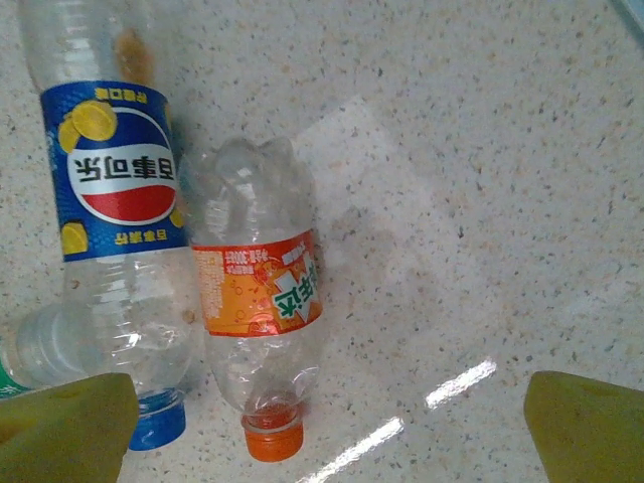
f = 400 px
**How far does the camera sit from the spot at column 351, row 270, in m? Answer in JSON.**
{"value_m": 0.217}

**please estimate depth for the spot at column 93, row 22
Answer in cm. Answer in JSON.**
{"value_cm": 17.6}

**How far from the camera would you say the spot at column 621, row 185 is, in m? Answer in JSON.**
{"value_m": 0.203}

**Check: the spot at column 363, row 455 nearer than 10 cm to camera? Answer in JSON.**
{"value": false}

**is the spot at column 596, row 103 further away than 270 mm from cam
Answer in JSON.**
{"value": false}

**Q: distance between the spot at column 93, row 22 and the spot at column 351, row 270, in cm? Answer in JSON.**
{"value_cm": 17.1}

